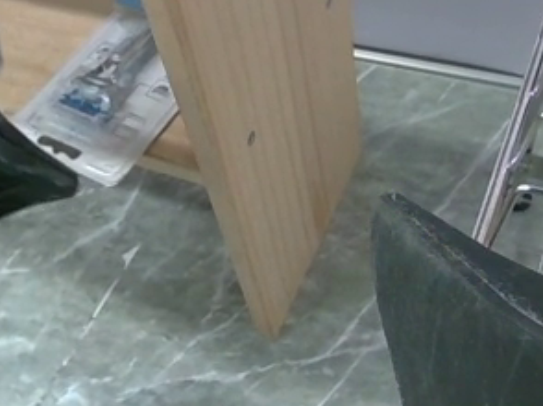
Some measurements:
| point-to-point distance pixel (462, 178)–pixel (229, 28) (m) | 0.345 |
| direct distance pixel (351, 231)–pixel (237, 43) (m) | 0.289 |
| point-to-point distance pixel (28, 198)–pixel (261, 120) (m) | 0.145 |
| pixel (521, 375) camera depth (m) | 0.084 |
